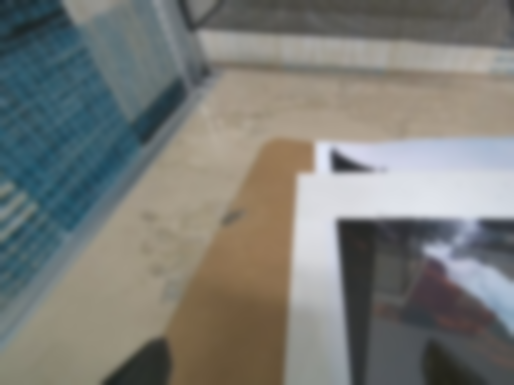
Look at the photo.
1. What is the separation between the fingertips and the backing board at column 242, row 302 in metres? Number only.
0.089
